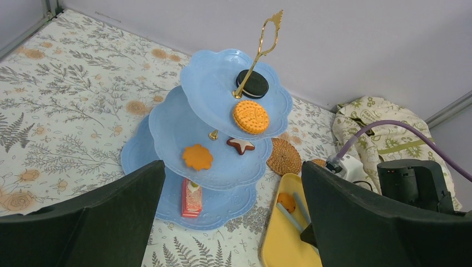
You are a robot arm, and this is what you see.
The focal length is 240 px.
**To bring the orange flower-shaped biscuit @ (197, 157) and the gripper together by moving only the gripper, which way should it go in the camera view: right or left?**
Left.

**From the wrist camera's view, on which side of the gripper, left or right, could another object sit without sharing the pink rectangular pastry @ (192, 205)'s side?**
Right.

